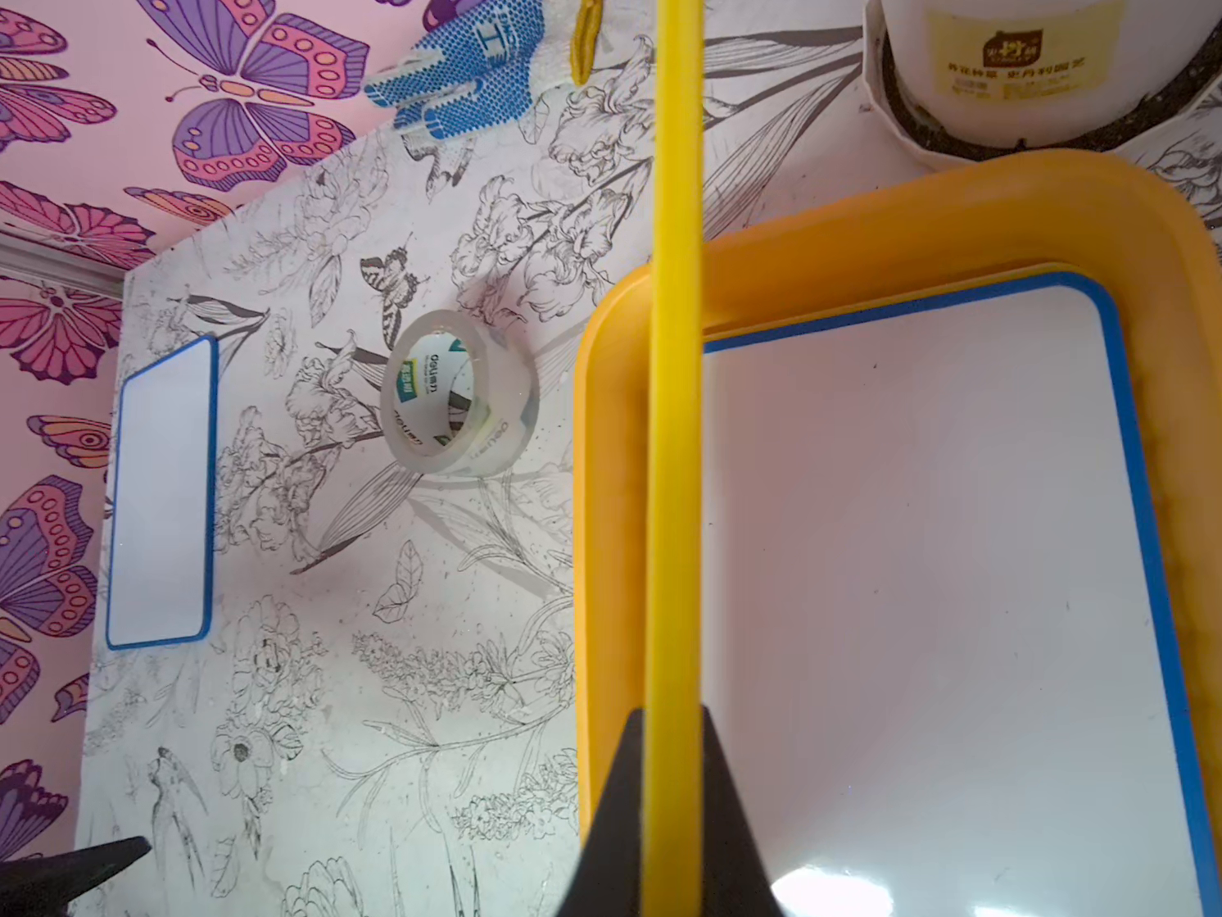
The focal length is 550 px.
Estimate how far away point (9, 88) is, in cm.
47.7
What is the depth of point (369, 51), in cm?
45.6
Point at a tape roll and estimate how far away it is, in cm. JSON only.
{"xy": [444, 391], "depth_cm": 42.2}
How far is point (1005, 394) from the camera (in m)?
0.229
